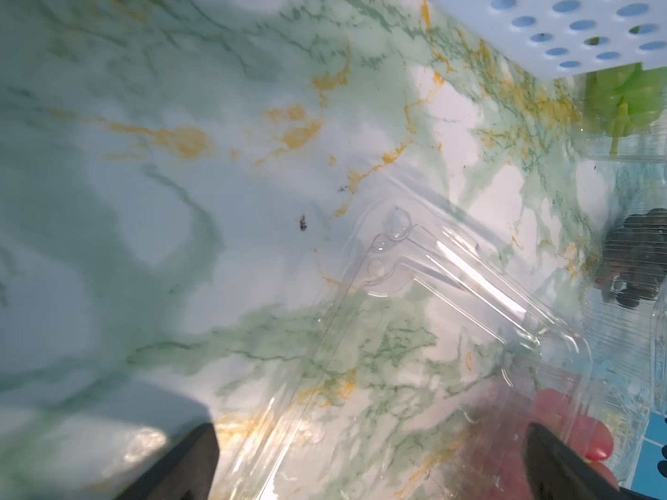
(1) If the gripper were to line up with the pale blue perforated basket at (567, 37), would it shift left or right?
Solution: Right.
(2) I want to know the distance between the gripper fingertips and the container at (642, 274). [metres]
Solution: ~0.281 m.
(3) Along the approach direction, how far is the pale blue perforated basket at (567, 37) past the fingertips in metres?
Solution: ~0.091 m.
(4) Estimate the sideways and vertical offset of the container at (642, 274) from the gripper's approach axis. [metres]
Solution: Right by 0.227 m, down by 0.036 m.
